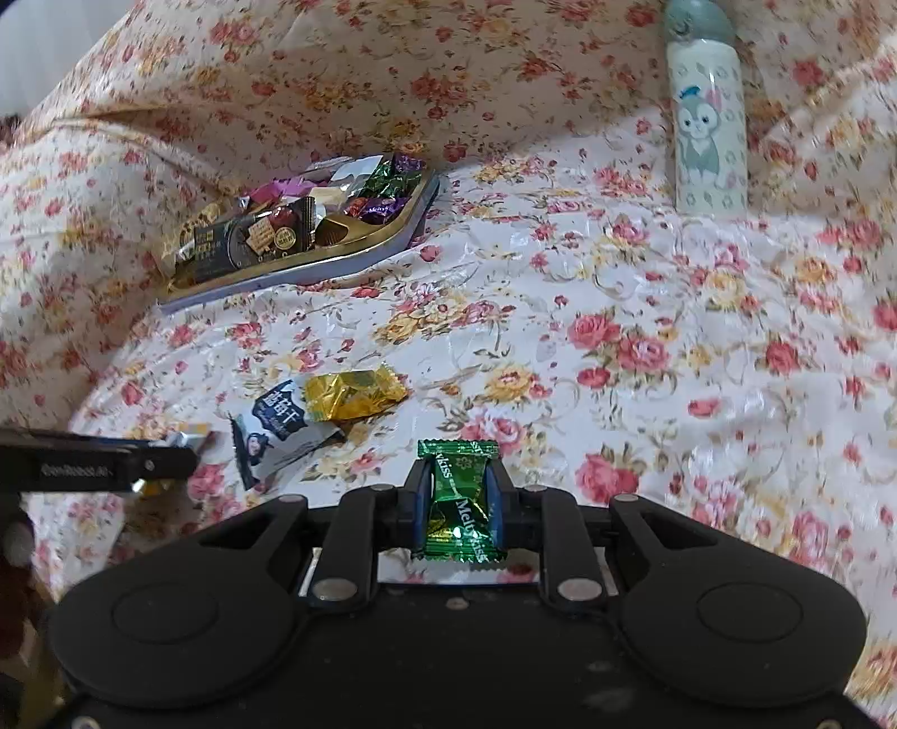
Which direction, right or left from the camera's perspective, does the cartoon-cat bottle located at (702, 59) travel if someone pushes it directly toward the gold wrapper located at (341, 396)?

left

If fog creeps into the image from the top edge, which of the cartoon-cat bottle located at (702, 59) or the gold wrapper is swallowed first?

the cartoon-cat bottle

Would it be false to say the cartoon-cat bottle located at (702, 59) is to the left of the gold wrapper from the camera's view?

yes

